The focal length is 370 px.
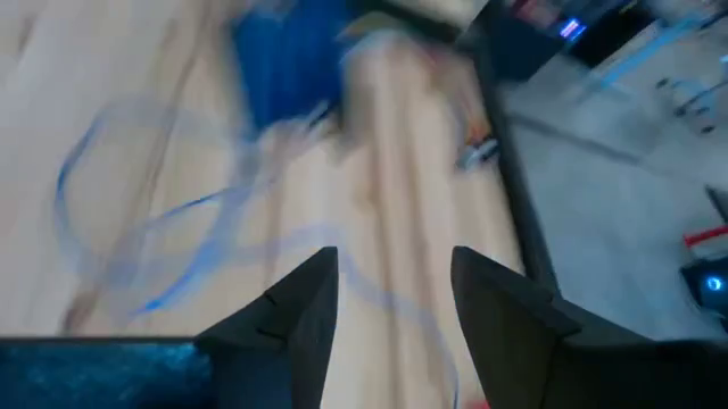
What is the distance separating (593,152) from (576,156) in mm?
211

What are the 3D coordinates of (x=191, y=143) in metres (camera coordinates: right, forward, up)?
(-0.160, 0.340, 0.053)

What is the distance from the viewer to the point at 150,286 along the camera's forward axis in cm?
27.3

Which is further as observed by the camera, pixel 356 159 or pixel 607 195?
pixel 607 195

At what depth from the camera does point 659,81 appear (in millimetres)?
3483

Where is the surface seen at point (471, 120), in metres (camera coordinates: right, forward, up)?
(0.160, 0.538, 0.118)

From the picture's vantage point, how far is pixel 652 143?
9.213ft

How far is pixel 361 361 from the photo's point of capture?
0.987 ft

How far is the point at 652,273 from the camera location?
79.99 inches

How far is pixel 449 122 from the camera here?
1.721 ft

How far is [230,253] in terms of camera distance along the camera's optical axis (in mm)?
310

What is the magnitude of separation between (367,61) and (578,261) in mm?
1750

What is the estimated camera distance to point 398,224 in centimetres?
40.3

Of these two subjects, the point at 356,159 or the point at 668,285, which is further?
the point at 668,285

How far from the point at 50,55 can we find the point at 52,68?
0.052ft

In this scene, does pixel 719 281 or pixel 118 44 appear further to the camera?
pixel 719 281

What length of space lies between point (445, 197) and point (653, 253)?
7.680 feet

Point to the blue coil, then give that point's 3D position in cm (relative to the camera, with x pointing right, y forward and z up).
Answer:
[218,241], at (-12.2, 31.0, -3.5)
